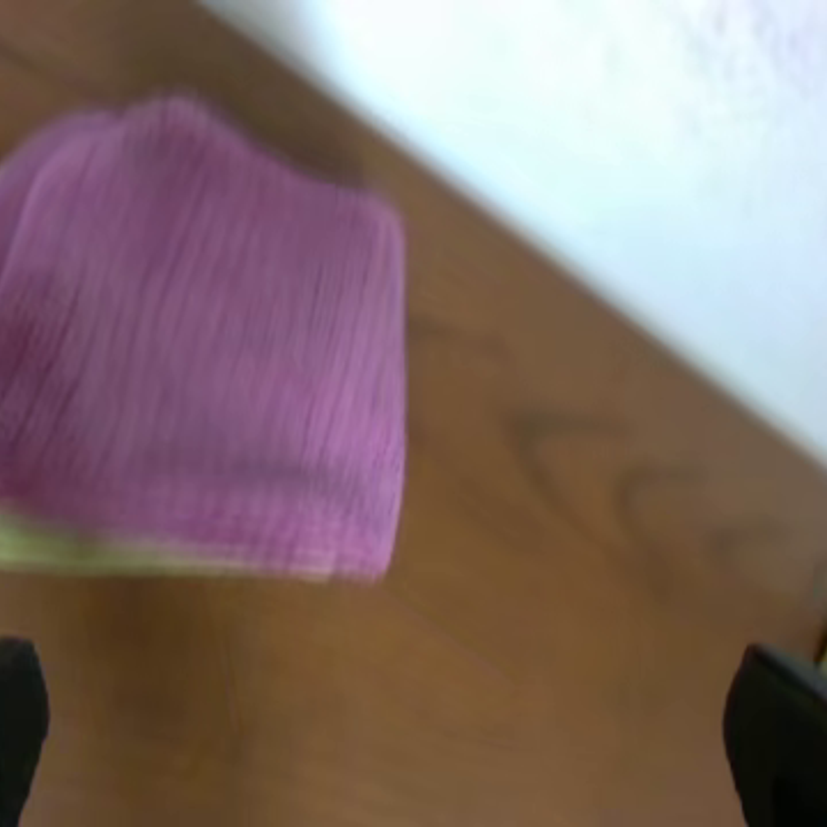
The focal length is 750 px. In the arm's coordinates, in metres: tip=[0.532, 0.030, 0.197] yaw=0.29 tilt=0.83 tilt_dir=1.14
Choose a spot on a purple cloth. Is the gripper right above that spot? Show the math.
Purple cloth: at (171, 393)
Where the gripper would land: (33, 572)
Offset right in the image ~ 0.025 m
Offset up in the image ~ 0.058 m
Image right, in the arm's axes = (cos(yaw), sin(yaw)) = (cos(0.29), sin(0.29)) = (0.958, 0.286)
Image up, in the arm's axes = (-sin(yaw), cos(yaw)) = (-0.286, 0.958)
Move = offset right * image right + offset up * image up = 0.025 * (0.958, 0.286) + 0.058 * (-0.286, 0.958) = (0.007, 0.063) m
Goal = tip + move = (0.532, 0.030) + (0.007, 0.063) = (0.539, 0.093) m
Distance to move = sqrt(0.007**2 + 0.063**2) = 0.063 m
Lined up (within 0.02 m)? 0.063 >= 0.02, so no
